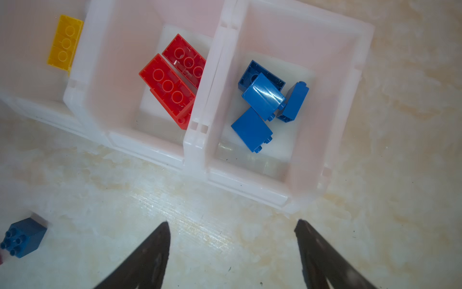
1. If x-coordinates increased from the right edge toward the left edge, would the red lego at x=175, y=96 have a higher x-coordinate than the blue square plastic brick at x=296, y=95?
yes
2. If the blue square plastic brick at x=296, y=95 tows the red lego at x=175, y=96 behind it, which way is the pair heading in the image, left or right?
right
